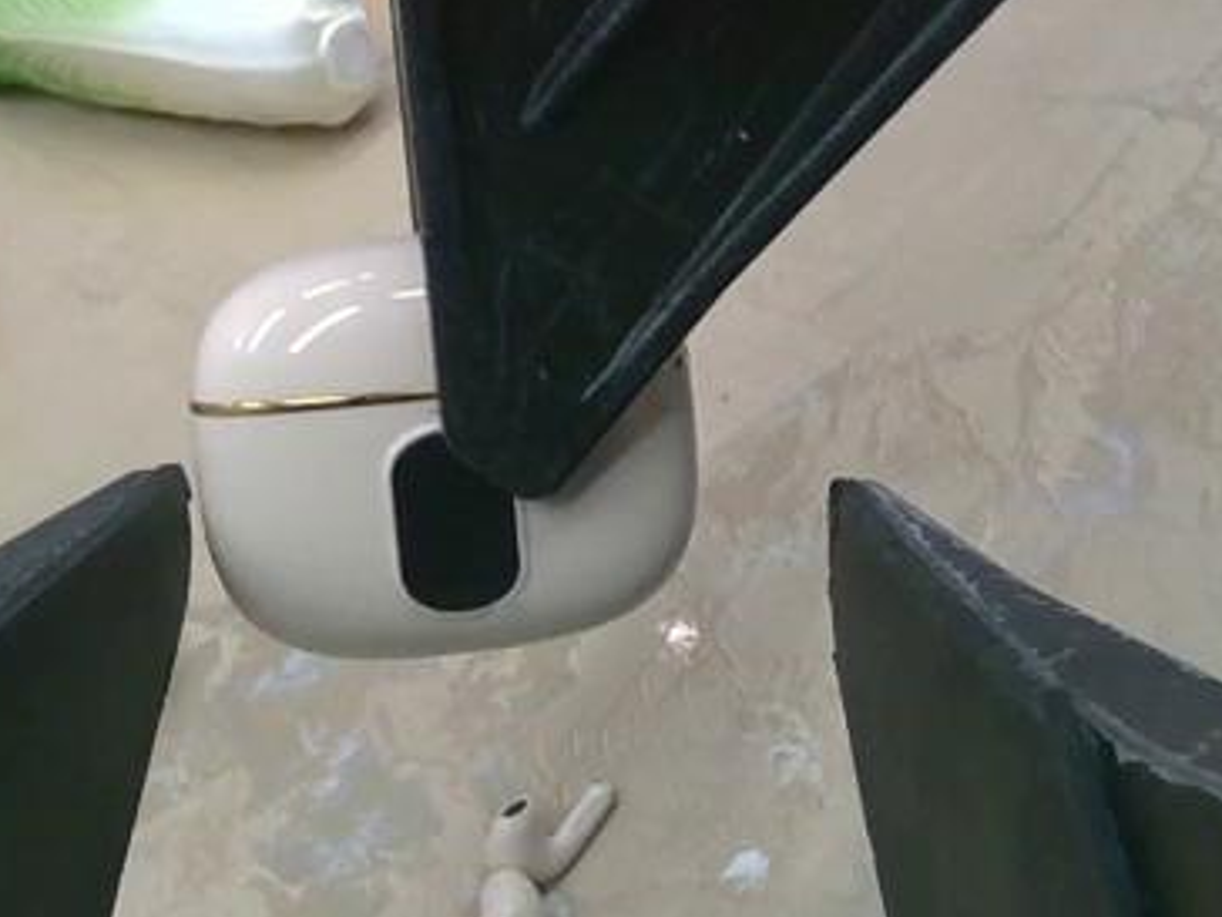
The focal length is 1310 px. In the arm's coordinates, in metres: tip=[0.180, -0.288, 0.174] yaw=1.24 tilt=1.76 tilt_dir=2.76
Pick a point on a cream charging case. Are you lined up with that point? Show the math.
Cream charging case: at (357, 535)
Where the gripper would land if it went straight down: (503, 526)
Error right in the picture ≈ -0.010 m
Error up in the picture ≈ -0.013 m
Picture right, in the arm's axes = (cos(yaw), sin(yaw)) = (cos(1.24), sin(1.24)) = (0.325, 0.946)
Picture up, in the arm's axes = (-sin(yaw), cos(yaw)) = (-0.946, 0.325)
Move = error right × picture right + error up × picture up = -0.010 × (0.325, 0.946) + (-0.013) × (-0.946, 0.325) = (0.009, -0.014) m
Target = tip + move = (0.180, -0.288) + (0.009, -0.014) = (0.189, -0.302) m
Length of the move = √(0.009² + (-0.014)²) = 0.017 m
Lined up (within 0.02 m)? 0.017 < 0.02, so yes
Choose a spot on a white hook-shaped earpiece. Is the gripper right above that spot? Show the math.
White hook-shaped earpiece: at (528, 844)
Where the gripper would land if it went straight down: (503, 526)
Error right in the picture ≈ -0.039 m
Error up in the picture ≈ 0.051 m, after correcting for the viewing angle (in raw pixels, the point is below the landing spot)
Picture right, in the arm's axes = (cos(yaw), sin(yaw)) = (cos(1.24), sin(1.24)) = (0.325, 0.946)
Picture up, in the arm's axes = (-sin(yaw), cos(yaw)) = (-0.946, 0.325)
Move = error right × picture right + error up × picture up = -0.039 × (0.325, 0.946) + 0.051 × (-0.946, 0.325) = (-0.061, -0.020) m
Target = tip + move = (0.180, -0.288) + (-0.061, -0.020) = (0.119, -0.308) m
Length of the move = √((-0.061)² + (-0.020)²) = 0.064 m
Lined up (within 0.02 m)? 0.064 ≥ 0.02, so no
